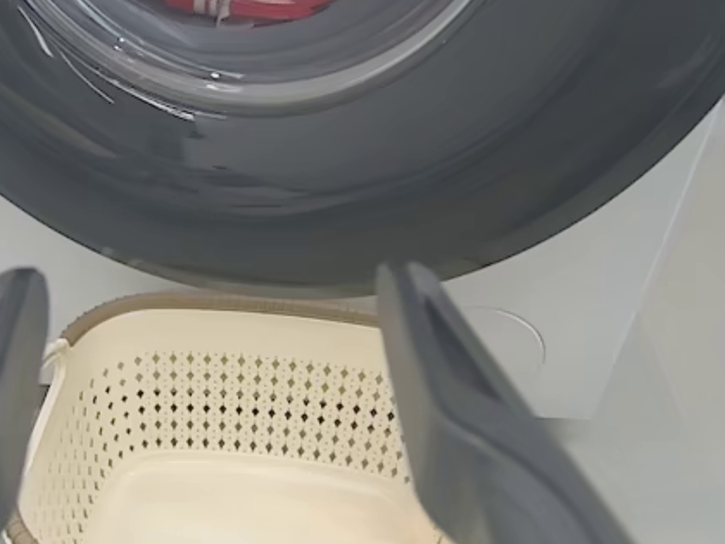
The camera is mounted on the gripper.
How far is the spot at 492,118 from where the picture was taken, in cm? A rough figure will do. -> Around 45 centimetres
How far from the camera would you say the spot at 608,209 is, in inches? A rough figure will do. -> Around 22 inches
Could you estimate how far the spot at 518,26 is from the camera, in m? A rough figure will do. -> Around 0.44 metres
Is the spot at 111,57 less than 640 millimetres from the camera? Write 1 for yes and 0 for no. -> 1
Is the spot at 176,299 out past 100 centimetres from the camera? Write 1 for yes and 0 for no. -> 0
